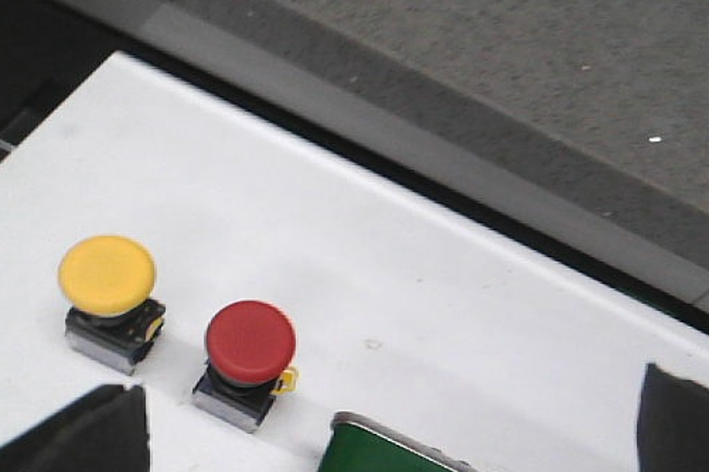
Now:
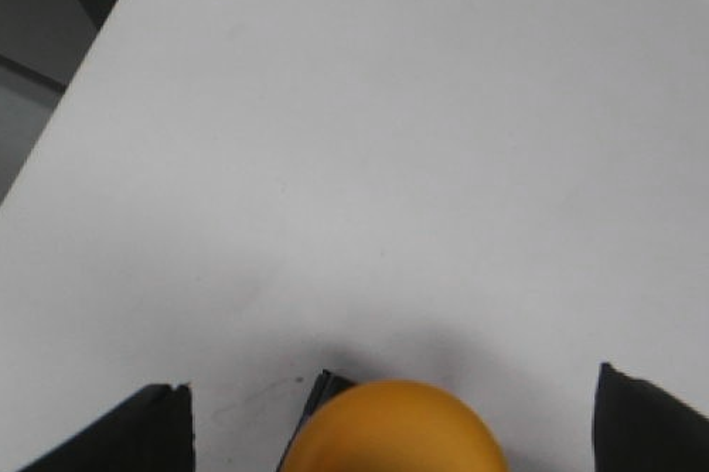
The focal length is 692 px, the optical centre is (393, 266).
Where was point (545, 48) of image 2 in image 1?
[240, 177]
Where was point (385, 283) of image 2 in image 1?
hidden
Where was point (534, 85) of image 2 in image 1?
[232, 191]
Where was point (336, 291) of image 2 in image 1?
hidden
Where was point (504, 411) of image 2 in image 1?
[196, 333]
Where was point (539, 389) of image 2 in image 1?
hidden
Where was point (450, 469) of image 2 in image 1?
[128, 263]
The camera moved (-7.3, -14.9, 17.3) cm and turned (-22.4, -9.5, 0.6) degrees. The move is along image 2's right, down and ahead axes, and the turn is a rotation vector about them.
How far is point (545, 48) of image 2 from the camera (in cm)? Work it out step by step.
In image 1: (240, 177)
Lens distortion: small
Without the rotation = (240, 177) rotated by (22.4, 9.5, -0.6) degrees = (343, -122)
Parallax in x = 343 - 545 = -202 px
Pixels from centre = 343 - 393 = -50 px
Depth = (focal length * move right - pixels from centre * move ahead) / parallax = (692 * (-7.3) - (-50) * 17.3) / (-202) = (-5051.6 - (-865)) / (-202) = -4186.6 / (-202) = 20.7 cm
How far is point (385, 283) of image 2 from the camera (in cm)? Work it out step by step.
In image 1: hidden, so can't triangulate
Estimated depth ~ 19.4 cm
